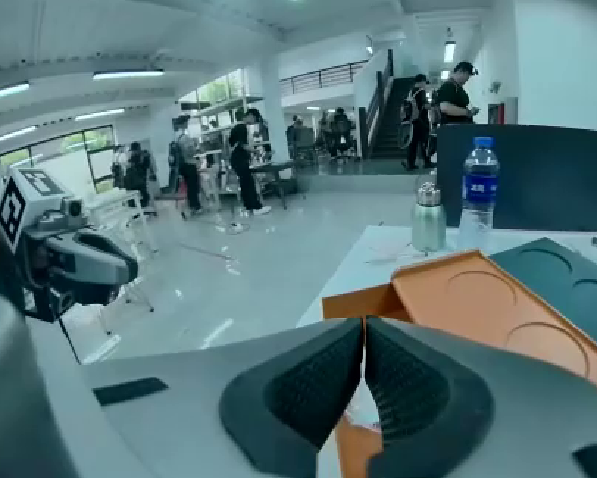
### The spot at [194, 56] is how far from the camera?
3.13 metres

### which of the spot at [290, 266] and the orange box at [506, 315] does the camera see from farther away
the spot at [290, 266]

### Depth order question: does the spot at [384, 3] come after the spot at [222, 37] going away from the camera?
no

### The spot at [315, 211] — depth?
3.03 metres

### depth check: the spot at [303, 177] vs the spot at [484, 22], which is farther
the spot at [303, 177]

### What's the length of the vector from the spot at [315, 211] to the orange box at [506, 315]?
2.91 metres

### how far between the spot at [484, 22] and the spot at [194, 56]
4.69 metres

### Between the spot at [303, 177] and the spot at [384, 3], how far is it?
3.06 metres

